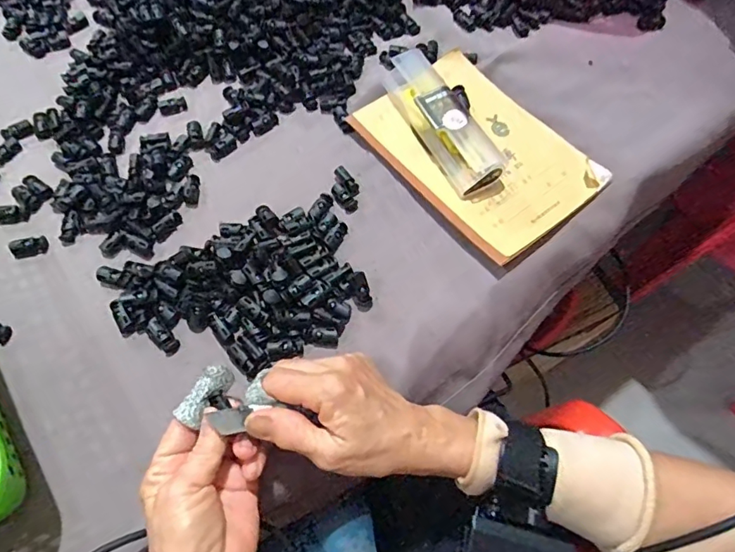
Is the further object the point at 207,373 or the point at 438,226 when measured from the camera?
the point at 438,226

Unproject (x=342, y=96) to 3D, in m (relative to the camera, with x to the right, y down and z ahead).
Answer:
(-0.025, -0.184, 0.491)

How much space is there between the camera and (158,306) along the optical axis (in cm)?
38.2

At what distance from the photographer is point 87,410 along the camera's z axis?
35.9 centimetres

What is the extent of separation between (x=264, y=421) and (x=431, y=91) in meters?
0.317

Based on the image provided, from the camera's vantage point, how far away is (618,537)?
30.6cm

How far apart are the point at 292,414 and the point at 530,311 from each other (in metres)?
0.242

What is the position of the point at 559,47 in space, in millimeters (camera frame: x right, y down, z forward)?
(203, -240, 508)

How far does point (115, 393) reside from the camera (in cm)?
36.5

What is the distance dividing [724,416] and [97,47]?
45.33 inches

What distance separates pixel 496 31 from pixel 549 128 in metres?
0.135

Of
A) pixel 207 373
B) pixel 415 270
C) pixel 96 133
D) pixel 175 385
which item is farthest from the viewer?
pixel 96 133

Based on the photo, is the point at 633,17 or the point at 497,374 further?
the point at 633,17

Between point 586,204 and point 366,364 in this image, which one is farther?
point 586,204

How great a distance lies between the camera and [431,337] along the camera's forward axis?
1.272 ft

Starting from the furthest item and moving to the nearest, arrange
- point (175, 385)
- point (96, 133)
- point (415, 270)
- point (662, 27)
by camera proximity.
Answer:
point (662, 27) > point (96, 133) > point (415, 270) > point (175, 385)

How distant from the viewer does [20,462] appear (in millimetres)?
331

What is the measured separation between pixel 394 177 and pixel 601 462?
0.283 m

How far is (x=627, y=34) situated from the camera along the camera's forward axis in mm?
526

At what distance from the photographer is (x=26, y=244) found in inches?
16.08

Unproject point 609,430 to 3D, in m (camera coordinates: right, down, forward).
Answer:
(0.190, 0.121, 0.382)

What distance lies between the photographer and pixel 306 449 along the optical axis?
0.299 m

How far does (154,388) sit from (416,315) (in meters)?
0.211
